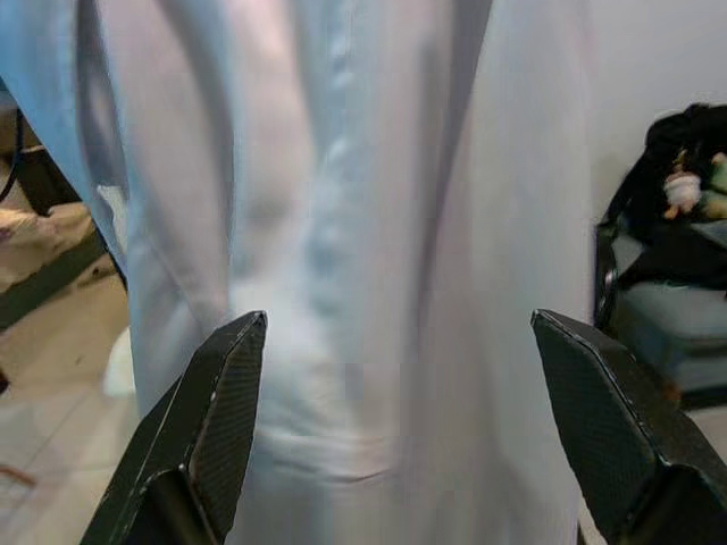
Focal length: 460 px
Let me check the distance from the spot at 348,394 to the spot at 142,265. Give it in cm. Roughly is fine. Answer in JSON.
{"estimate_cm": 9}
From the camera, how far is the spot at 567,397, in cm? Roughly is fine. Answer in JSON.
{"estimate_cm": 9}
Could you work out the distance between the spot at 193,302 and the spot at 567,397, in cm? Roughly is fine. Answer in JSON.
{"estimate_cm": 13}
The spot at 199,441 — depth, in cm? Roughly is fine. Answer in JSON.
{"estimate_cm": 7}
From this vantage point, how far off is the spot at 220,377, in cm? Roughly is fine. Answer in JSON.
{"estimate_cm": 8}
